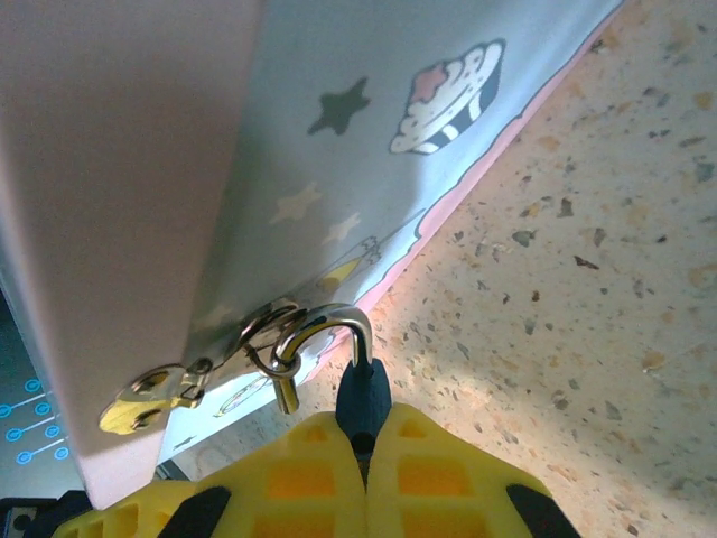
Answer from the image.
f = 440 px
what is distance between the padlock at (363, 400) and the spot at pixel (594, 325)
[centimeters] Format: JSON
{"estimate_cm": 4.7}
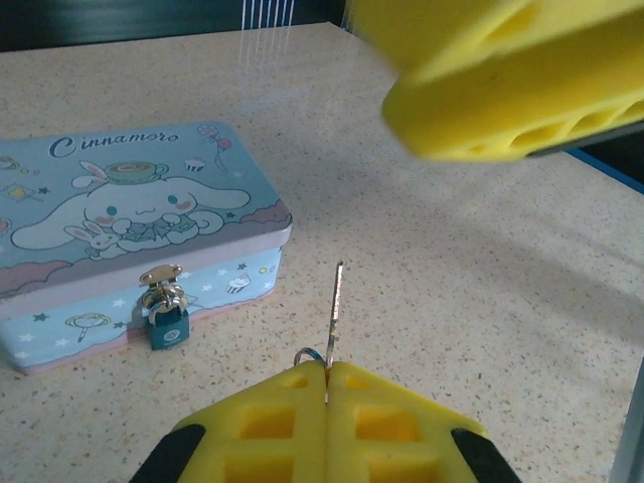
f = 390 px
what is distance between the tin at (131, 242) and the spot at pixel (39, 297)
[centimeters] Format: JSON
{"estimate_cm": 4.9}
